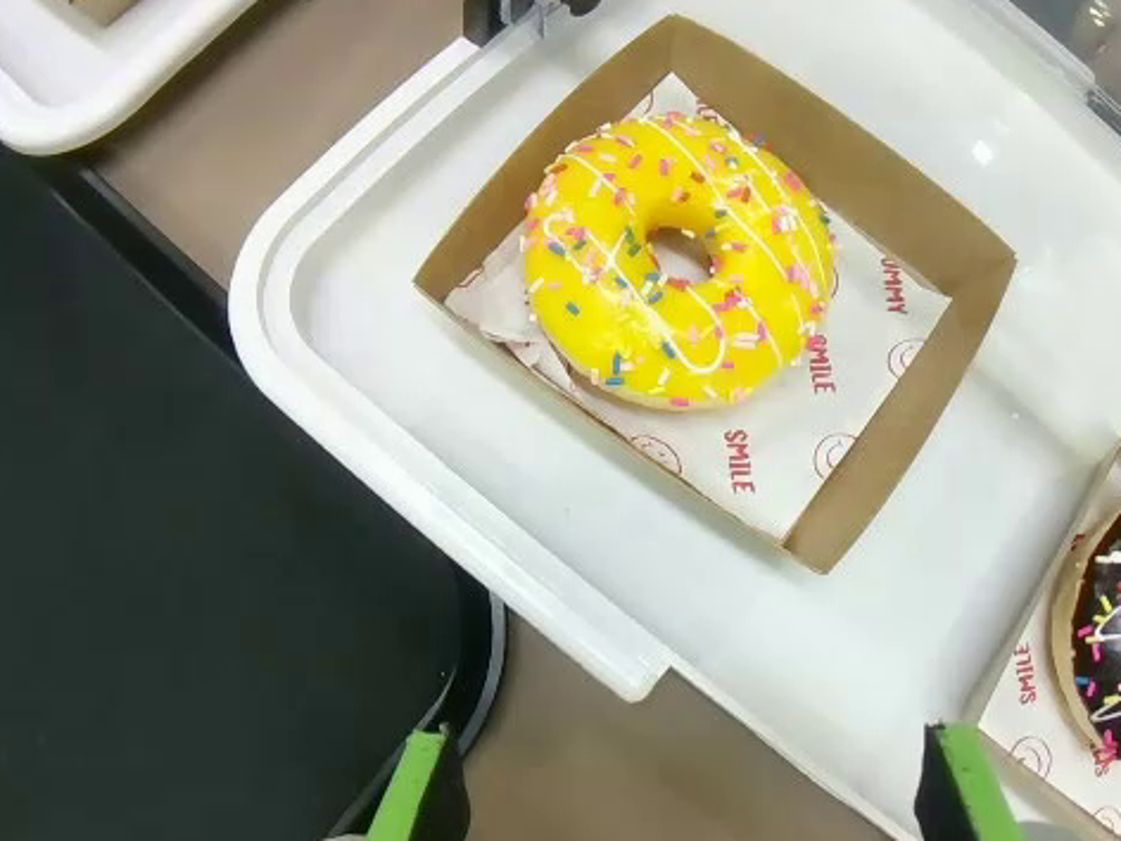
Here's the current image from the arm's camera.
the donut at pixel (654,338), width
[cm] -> ~9.1 centimeters.
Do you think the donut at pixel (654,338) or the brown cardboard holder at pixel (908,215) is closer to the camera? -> The donut.
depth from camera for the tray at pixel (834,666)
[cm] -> ~25.7 centimeters.
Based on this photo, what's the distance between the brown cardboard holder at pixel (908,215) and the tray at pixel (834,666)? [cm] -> ~15.0 centimeters.
